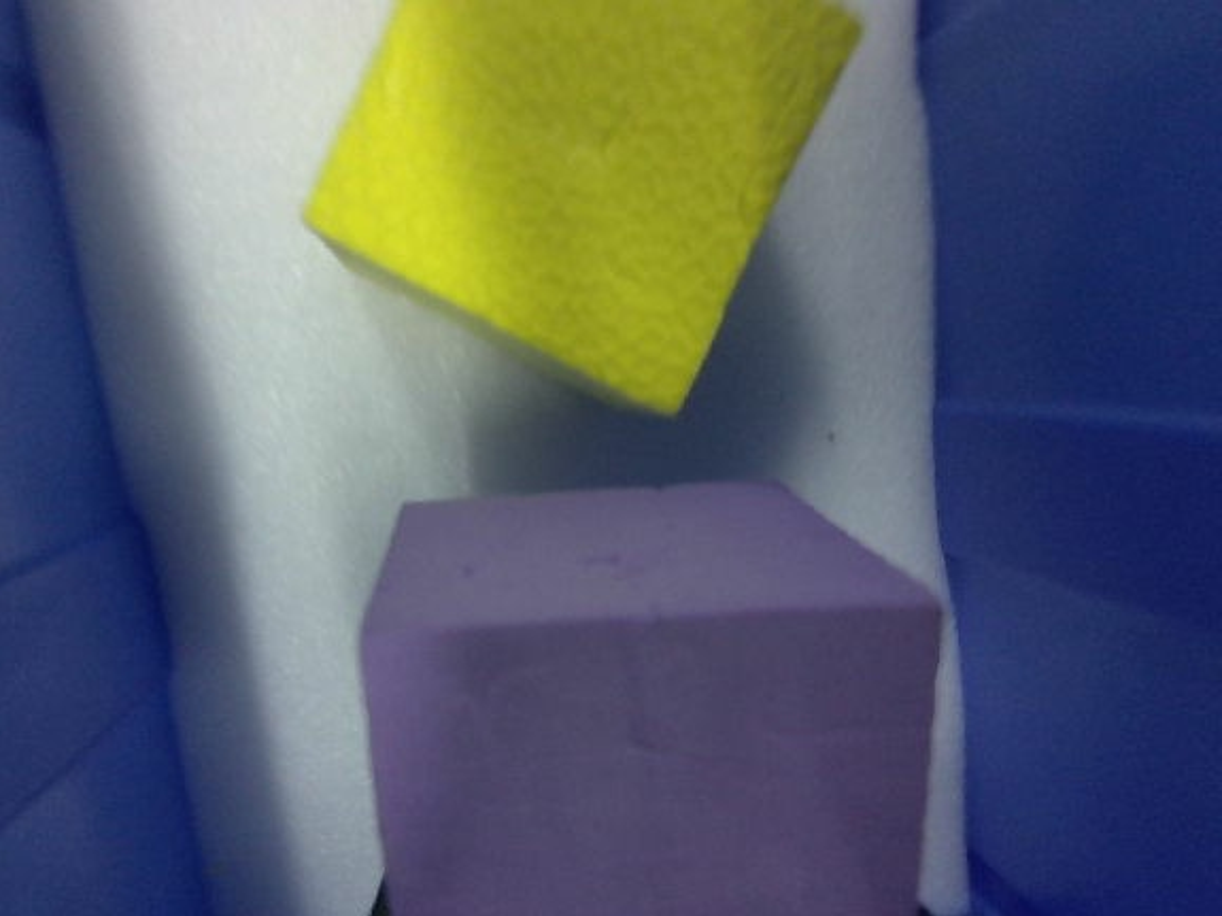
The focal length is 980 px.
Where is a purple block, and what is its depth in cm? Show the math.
Location: (653, 702)
Endpoints: (372, 752), (927, 752)
Apparent size = 927 − 372 = 555 px
True size ≈ 5.5 cm
Depth = focal length × true size ÷ apparent size = 980 × 5.5 ÷ 555 = 9.7 cm
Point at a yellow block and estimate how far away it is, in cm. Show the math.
Location: (568, 168)
Endpoints: (384, 38), (764, 220)
Apparent size = √((764 − 384)² + (220 − 38)²) = 421 px
True size ≈ 5.7 cm
Depth = focal length × true size ÷ apparent size = 980 × 5.7 ÷ 421 = 13.3 cm
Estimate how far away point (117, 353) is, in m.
0.19
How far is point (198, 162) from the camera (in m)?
0.18
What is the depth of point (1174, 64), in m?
0.14
